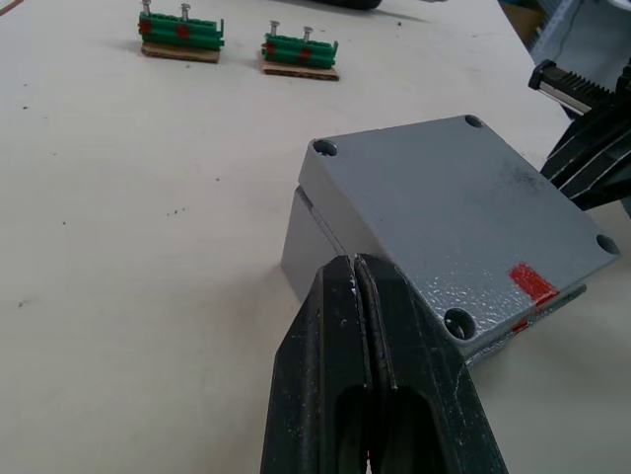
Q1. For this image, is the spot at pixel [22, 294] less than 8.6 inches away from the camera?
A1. Yes.

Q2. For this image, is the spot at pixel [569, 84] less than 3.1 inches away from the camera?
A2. No.

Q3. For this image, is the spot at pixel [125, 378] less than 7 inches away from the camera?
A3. Yes.

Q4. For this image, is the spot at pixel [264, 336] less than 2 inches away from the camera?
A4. No.

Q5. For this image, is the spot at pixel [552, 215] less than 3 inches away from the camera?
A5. No.

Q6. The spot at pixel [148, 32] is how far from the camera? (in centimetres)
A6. 21.9 centimetres.

